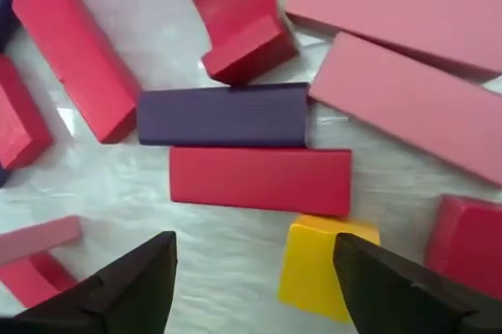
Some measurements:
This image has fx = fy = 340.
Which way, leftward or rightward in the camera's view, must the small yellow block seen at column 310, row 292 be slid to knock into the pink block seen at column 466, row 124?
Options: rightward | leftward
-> rightward
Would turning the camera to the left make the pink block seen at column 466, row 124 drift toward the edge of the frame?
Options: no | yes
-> yes
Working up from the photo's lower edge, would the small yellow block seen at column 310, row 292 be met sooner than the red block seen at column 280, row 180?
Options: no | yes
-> yes
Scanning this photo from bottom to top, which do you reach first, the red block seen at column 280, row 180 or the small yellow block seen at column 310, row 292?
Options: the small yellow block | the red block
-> the small yellow block
